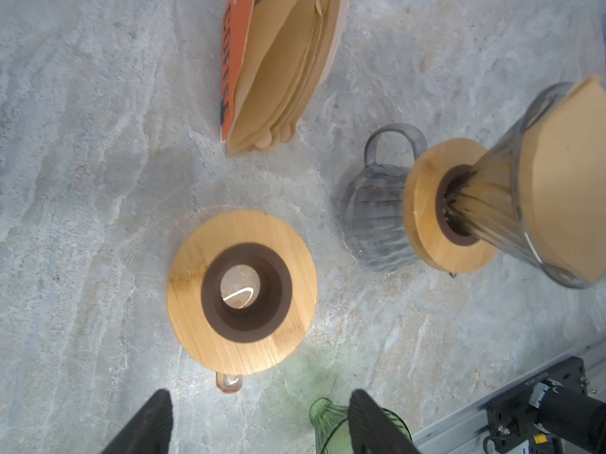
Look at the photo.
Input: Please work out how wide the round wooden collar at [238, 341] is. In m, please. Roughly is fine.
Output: 0.10 m
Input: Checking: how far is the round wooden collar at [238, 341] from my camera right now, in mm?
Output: 176 mm
